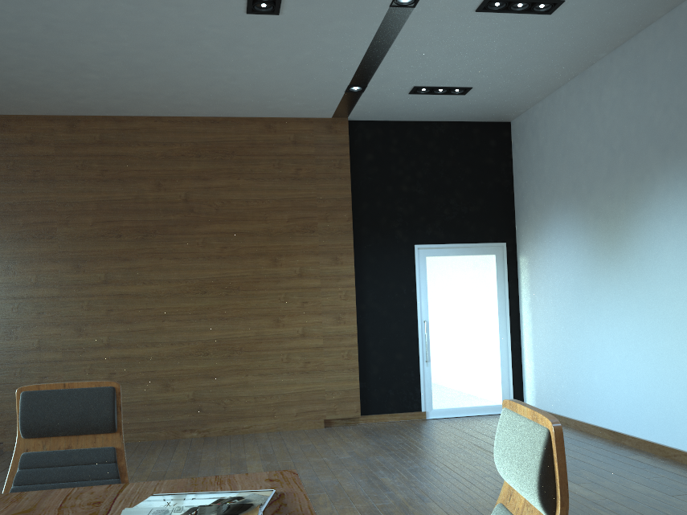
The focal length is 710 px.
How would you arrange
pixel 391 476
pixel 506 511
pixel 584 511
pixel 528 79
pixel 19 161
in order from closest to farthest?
pixel 506 511 < pixel 584 511 < pixel 391 476 < pixel 528 79 < pixel 19 161

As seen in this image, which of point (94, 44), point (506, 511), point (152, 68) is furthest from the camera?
point (152, 68)

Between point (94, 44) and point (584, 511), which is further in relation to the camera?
point (94, 44)

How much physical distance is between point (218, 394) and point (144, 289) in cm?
148

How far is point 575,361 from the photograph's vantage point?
24.7ft

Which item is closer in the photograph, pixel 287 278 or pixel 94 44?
pixel 94 44

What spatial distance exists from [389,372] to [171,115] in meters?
3.97

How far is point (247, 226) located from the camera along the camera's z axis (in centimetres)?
843

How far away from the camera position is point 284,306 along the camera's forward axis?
8.41 metres

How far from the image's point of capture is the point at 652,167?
6161mm

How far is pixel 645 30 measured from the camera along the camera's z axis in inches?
246

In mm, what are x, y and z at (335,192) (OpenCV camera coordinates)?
(-95, -779, 8628)

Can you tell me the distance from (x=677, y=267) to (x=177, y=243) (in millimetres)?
5285

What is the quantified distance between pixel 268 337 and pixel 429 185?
2742 mm

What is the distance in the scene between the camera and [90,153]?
26.9 feet

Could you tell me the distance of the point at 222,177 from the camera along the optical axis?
8427 mm

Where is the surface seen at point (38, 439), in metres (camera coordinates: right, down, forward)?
(-1.20, 0.72, 2.79)

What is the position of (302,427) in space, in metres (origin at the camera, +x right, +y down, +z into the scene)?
(-0.48, 2.00, 8.30)

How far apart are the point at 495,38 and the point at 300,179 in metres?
3.06

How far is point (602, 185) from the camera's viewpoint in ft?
22.9

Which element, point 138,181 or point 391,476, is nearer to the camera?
point 391,476

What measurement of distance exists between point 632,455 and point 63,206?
21.1ft

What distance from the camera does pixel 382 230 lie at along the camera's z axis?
879cm
